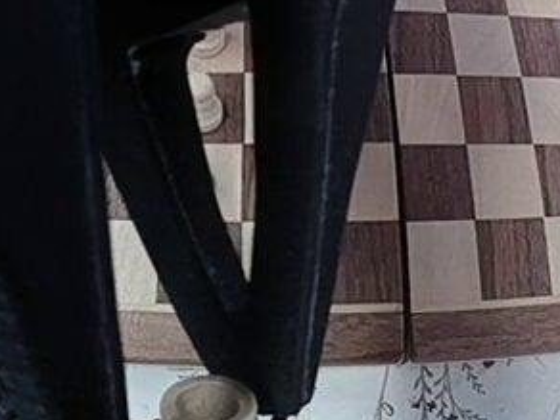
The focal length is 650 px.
Input: What distance is the point at (413, 338) from the camera at in centimeters? Tell me briefly.
Output: About 22.8 cm from the camera.
Input: Has the point at (541, 246) got more than 50 cm of space between it and the camera? True or false?
Output: False
Input: Which is nearest the camera out of the point at (430, 334) and the point at (282, 267)? Tell me briefly.
Output: the point at (282, 267)
Input: How far back from the lens is the point at (351, 259) in centimeters? Answer in a sentence.
Output: The camera is 23.5 cm from the point at (351, 259).
Input: What distance is the point at (340, 357) from the camera at in centimeters? Answer in a sentence.
Output: I'd say 22.6 cm.
